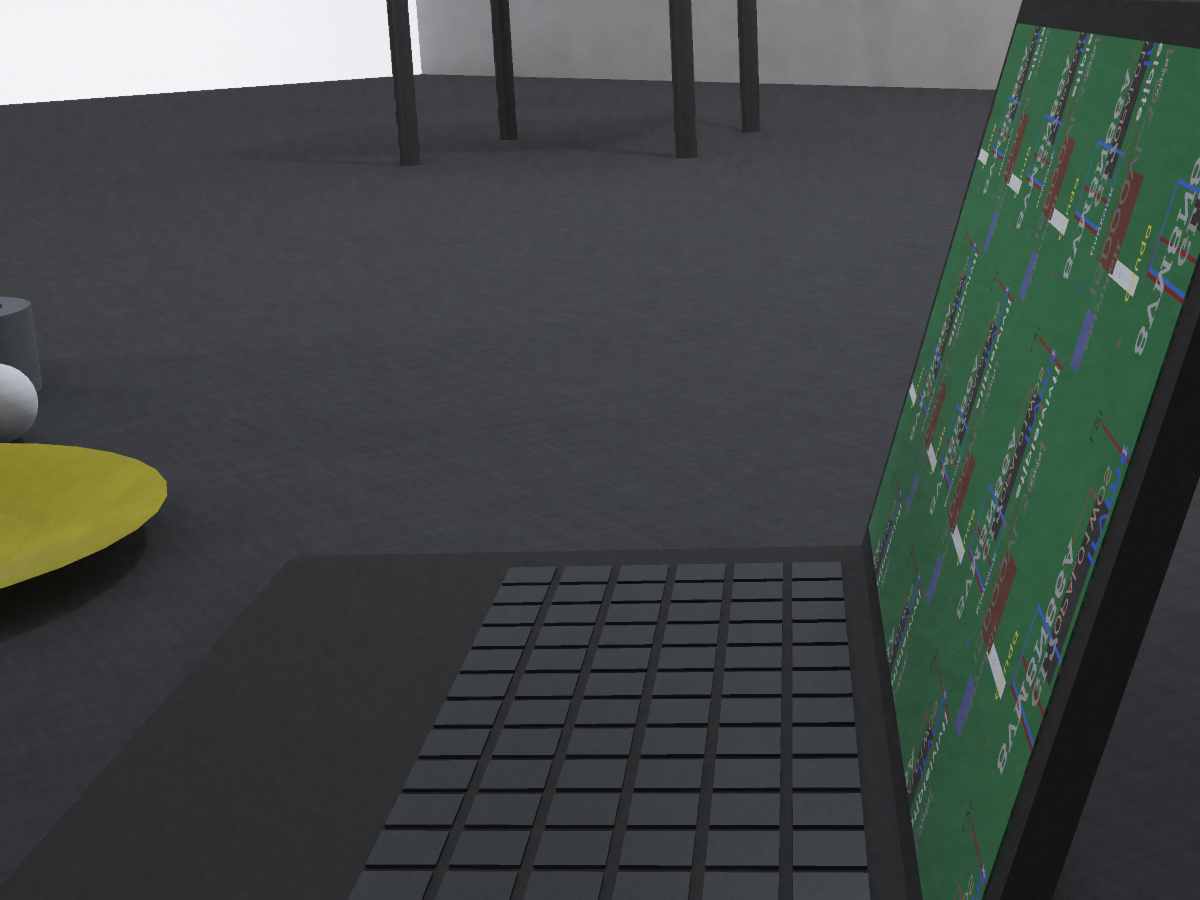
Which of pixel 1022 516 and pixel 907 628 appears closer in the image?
pixel 1022 516

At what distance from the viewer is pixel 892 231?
1420 mm

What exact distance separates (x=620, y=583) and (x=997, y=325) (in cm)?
18.0

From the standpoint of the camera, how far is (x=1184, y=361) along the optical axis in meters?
0.26

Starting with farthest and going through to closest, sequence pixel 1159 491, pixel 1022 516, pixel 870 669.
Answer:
pixel 870 669 → pixel 1022 516 → pixel 1159 491

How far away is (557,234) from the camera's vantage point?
1517 mm

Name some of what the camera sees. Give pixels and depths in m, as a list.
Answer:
- laptop (754, 662): 0.487 m

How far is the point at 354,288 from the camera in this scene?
4.198 feet

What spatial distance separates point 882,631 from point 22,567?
1.030ft

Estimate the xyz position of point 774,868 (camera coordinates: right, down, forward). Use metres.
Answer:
(0.038, 0.091, 0.373)

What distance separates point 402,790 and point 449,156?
2035mm

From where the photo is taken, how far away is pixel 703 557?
584mm

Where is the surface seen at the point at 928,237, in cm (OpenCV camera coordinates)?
(26.3, -17.0, 137.5)

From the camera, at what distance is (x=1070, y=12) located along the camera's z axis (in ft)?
1.45

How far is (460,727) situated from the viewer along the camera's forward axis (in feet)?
1.50

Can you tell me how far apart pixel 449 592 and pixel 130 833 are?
0.570 feet

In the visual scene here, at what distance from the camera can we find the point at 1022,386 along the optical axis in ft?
1.23

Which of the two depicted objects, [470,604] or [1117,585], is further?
[470,604]
